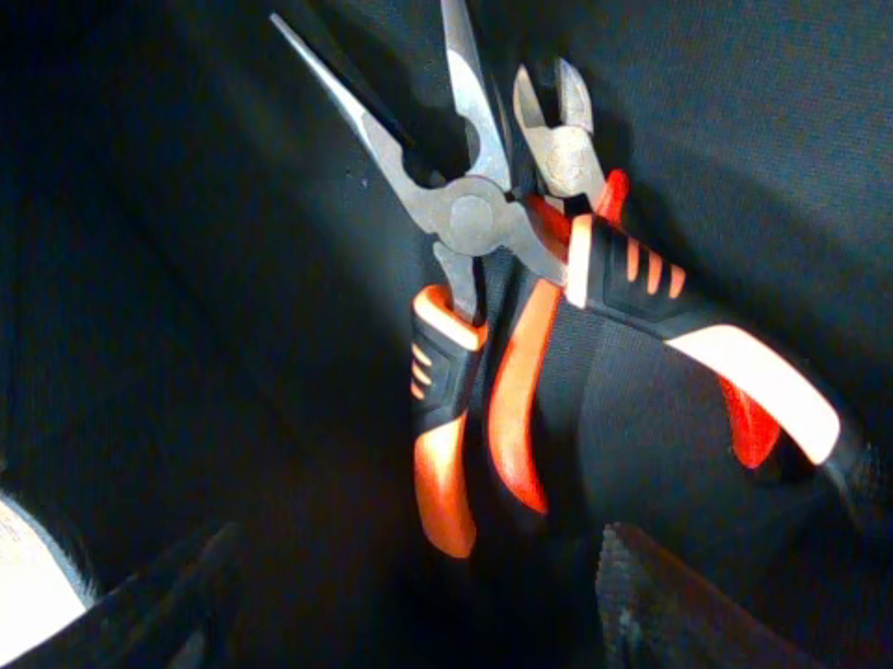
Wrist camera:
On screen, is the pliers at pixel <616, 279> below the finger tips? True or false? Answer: false
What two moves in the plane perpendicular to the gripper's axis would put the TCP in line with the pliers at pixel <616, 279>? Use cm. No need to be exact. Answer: 4 centimeters right; 3 centimeters up
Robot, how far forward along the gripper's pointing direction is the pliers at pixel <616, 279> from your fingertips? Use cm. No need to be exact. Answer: 3 centimeters
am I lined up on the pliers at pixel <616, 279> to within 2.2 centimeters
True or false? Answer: false
